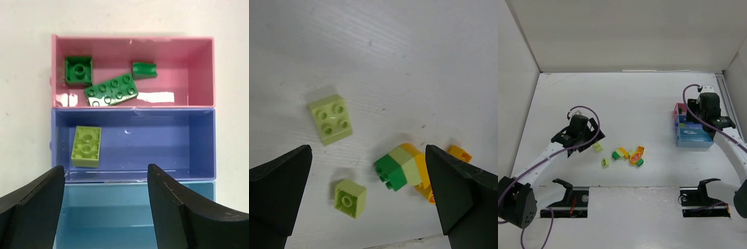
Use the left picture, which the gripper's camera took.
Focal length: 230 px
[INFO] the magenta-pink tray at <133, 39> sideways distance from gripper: right 2.6 centimeters
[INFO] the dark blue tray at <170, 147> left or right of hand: right
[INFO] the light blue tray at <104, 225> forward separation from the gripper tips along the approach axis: 2.4 centimeters
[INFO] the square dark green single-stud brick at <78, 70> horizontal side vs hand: left
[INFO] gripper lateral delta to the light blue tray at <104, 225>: left 0.7 centimeters
